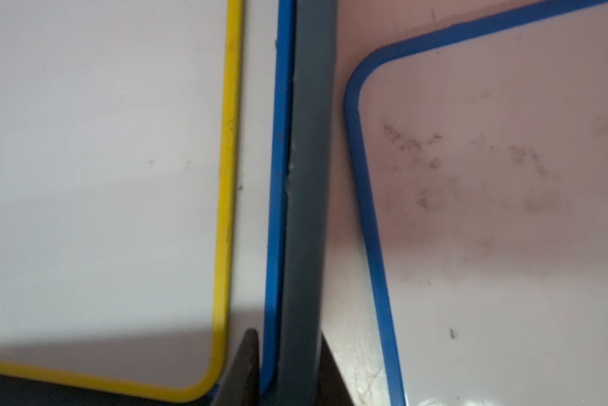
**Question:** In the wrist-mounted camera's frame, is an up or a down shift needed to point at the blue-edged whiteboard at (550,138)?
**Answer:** up

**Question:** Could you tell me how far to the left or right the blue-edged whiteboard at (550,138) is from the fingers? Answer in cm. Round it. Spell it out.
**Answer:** ten centimetres right

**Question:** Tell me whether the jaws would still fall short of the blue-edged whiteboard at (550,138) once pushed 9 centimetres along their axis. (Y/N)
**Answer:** N

